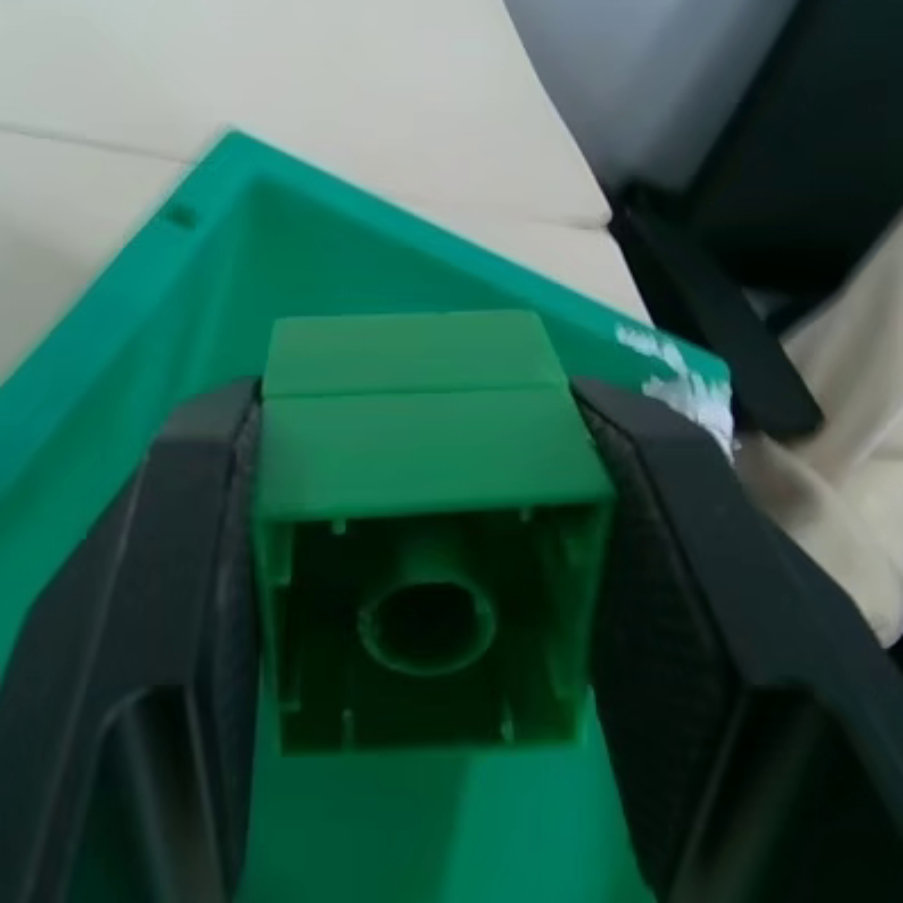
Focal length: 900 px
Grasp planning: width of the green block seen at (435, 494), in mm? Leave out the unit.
29
